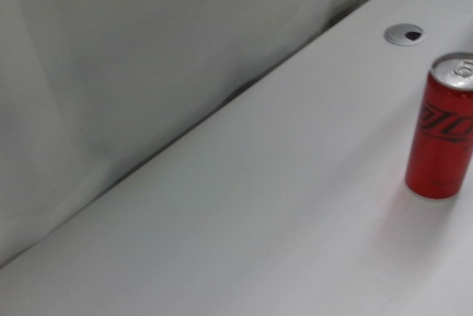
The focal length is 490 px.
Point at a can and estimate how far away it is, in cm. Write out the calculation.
Location: (448, 126)
Edges: (420, 195), (471, 54)
Size in pixels = √((471 - 420)² + (195 - 54)²) = 150 px
Physical size ≈ 13.3 cm
Depth = focal length · physical size / size in pixels = 490 · 13.3 / 150 = 43.4 cm
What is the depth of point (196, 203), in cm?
52.2
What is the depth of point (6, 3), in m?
0.384
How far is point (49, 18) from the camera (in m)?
0.419
